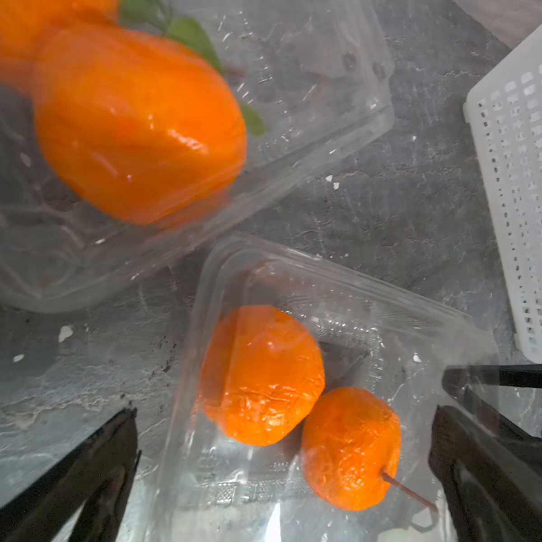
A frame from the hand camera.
Q: If your gaze crosses the photo side to side and lands on the plain orange near (262, 376) later than the stemmed orange near (351, 448), which edge is it heading toward, right or left?
A: left
Q: Gust hitting the leafy orange near (137, 122) on its outward-facing side: would it move left or right in the photo?
A: right
Q: Putting the leafy orange near (137, 122) and the stemmed orange near (351, 448) in a lunchbox without changing their sideways order in the image, on which side does the leafy orange near (137, 122) end up: left or right?
A: left
Q: If the photo is rotated 90 degrees clockwise, which ends up farther right: the stemmed orange near (351, 448) or the leafy orange near (137, 122)?
A: the leafy orange
